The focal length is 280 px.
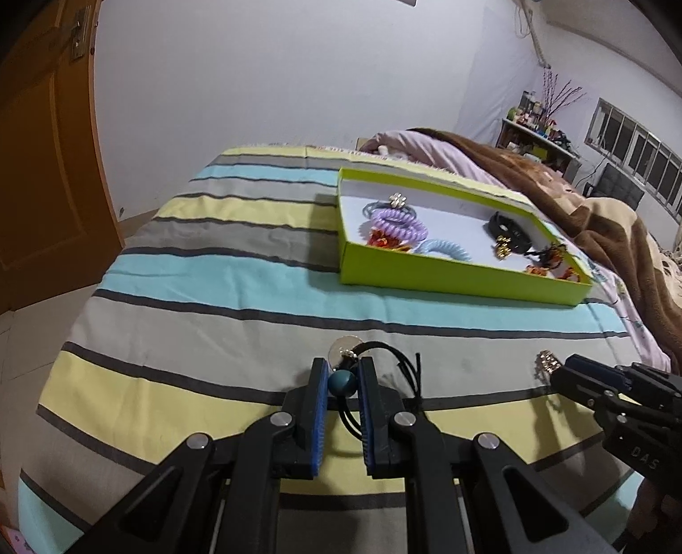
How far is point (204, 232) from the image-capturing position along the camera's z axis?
0.21 meters

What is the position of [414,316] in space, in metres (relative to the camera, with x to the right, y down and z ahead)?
(0.050, 0.027, 0.181)

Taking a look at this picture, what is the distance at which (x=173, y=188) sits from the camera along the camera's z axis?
40.52 inches

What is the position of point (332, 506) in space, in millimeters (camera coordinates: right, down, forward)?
(-4, 99, 88)

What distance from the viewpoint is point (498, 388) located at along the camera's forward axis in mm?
145

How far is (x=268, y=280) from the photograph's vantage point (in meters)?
0.18

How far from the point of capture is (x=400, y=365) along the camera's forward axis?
0.15m

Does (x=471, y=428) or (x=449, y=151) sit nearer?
(x=471, y=428)

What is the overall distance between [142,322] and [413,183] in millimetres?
295

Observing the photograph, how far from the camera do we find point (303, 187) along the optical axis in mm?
303

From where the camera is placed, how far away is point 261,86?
3.069 ft

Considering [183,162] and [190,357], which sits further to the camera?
[183,162]

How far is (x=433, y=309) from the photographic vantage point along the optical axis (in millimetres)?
189

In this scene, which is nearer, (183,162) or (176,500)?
(176,500)

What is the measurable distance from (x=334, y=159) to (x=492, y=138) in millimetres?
2262

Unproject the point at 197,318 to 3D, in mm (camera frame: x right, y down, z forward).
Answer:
(-89, 24, 152)

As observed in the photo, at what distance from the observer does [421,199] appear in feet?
1.01

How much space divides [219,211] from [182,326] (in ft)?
0.45

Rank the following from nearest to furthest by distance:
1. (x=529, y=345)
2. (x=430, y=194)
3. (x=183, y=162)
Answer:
(x=529, y=345)
(x=430, y=194)
(x=183, y=162)

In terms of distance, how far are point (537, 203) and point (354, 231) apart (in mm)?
654

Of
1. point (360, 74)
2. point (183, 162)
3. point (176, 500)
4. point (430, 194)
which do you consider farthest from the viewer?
point (360, 74)

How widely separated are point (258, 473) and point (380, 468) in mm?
31

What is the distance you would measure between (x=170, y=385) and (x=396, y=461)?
120mm
